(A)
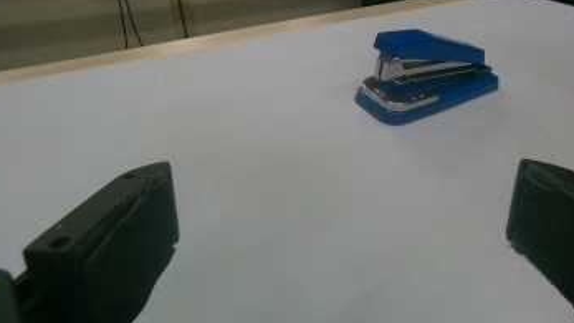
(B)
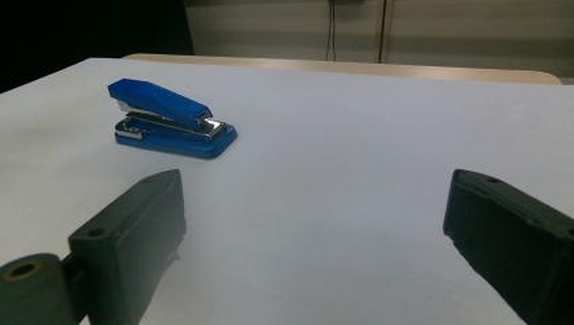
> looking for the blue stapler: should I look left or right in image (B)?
left
